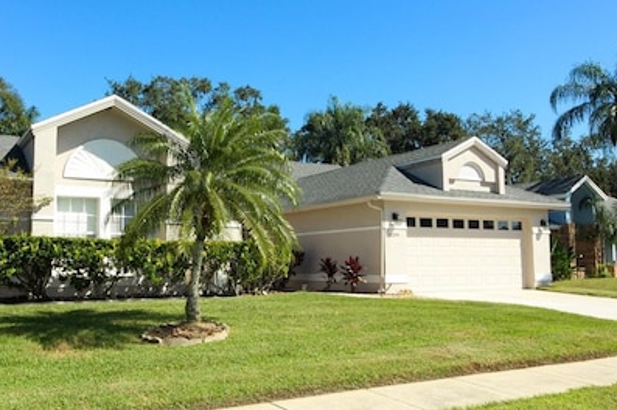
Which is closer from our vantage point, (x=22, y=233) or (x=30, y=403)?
(x=30, y=403)

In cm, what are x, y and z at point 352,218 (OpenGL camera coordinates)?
(141, -44, -2020)

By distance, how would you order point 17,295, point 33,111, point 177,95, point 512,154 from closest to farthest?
point 177,95 → point 17,295 → point 33,111 → point 512,154

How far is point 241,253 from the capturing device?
662 inches

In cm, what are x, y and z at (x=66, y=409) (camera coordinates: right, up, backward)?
(-235, -198, -569)

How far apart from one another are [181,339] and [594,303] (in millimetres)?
12297

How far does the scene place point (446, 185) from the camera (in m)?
20.8

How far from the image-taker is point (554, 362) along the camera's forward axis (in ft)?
30.2

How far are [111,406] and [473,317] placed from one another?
8528mm

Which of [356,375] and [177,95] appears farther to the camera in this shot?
[177,95]

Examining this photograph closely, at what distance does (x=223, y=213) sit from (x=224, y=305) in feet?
17.3

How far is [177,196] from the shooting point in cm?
947

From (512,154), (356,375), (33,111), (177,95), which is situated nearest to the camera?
(356,375)

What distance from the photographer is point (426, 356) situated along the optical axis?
8.76 m

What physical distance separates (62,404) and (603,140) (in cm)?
2699

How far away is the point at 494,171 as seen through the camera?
2223 centimetres

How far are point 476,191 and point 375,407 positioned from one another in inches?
641

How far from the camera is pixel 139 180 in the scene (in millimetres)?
10206

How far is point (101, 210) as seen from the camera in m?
16.9

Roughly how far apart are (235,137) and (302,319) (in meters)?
4.10

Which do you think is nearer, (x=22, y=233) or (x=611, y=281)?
(x=22, y=233)

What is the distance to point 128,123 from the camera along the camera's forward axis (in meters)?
17.5

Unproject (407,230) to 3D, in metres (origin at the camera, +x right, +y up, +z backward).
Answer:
(3.14, -0.82, -19.55)
